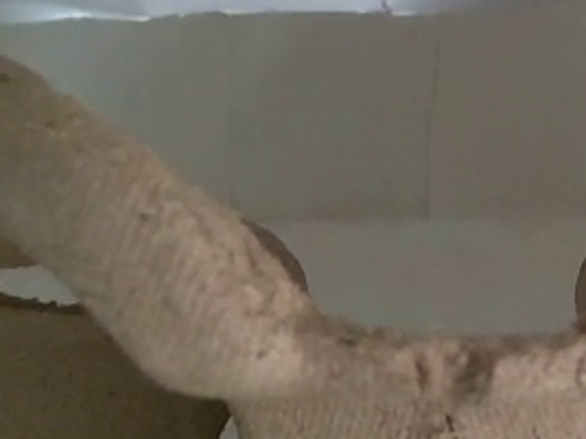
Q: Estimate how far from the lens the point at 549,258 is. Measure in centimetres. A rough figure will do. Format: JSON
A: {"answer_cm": 29}
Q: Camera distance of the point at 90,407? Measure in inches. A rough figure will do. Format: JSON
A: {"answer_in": 4}
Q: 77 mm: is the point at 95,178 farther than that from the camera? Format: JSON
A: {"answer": false}
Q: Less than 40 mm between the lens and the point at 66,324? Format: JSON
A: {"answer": false}
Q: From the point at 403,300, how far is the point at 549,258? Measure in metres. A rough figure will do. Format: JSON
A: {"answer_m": 0.05}
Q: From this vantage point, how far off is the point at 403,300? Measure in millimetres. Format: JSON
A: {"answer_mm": 291}
